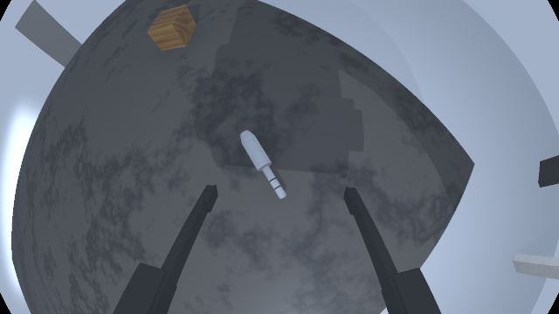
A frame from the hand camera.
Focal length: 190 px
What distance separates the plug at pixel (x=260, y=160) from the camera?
156 mm
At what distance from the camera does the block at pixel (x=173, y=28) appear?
177 mm
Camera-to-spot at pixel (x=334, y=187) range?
160 mm
